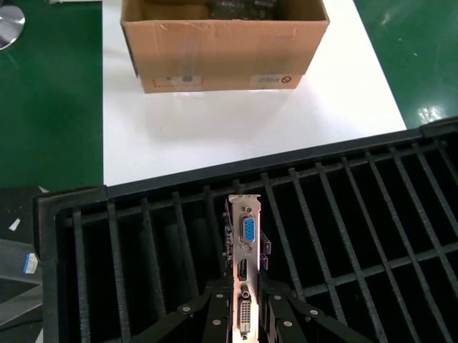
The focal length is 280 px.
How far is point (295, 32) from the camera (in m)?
0.425
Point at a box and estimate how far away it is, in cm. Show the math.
Location: (183, 50)
Edges: (127, 46), (318, 46)
Span in pixels = 318 − 127 = 191 px
Real span ≈ 30.1 cm
Depth = focal length × real span / span in pixels = 280 × 30.1 / 191 = 44.1 cm
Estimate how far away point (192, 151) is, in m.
0.490
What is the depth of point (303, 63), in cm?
49.1
